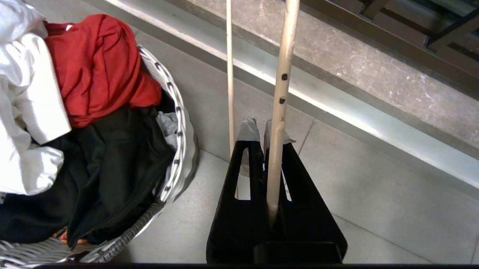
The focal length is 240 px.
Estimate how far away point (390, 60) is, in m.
0.471
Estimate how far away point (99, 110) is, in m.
0.352
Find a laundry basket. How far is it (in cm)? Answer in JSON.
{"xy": [20, 255], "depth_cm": 33.6}
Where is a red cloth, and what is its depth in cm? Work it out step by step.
Location: (103, 82)
Opposite edges: (88, 16), (116, 109)
Span in the image = √((116 - 88)² + (109 - 16)²) = 97 px
True span ≈ 13.2 cm
Depth = focal length × true span / span in the image = 240 × 13.2 / 97 = 32.7 cm
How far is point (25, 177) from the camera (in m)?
0.291
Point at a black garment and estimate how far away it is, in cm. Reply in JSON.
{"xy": [118, 153], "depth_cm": 35.0}
